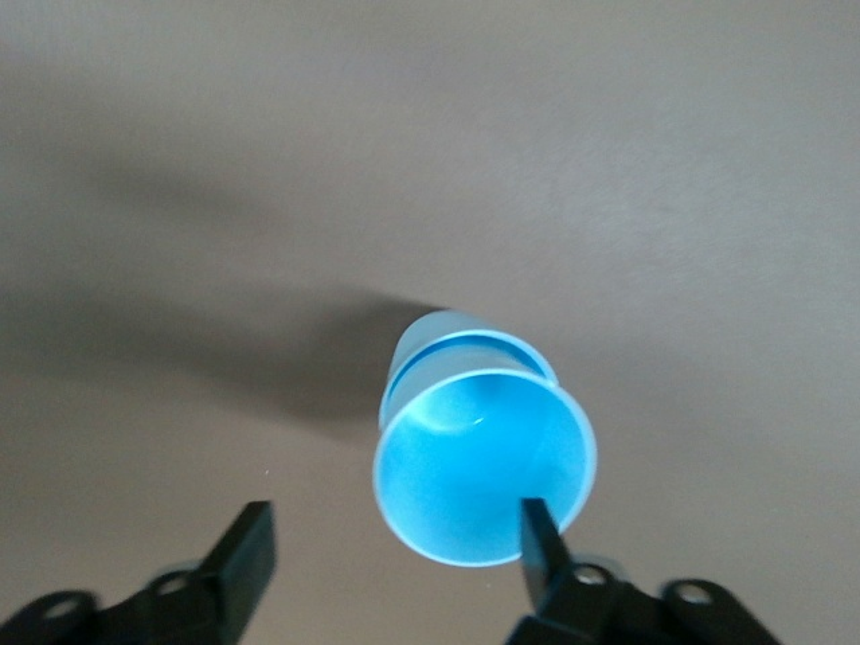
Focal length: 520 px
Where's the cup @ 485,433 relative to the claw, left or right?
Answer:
right
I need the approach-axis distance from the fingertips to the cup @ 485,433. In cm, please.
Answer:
about 10.5 centimetres
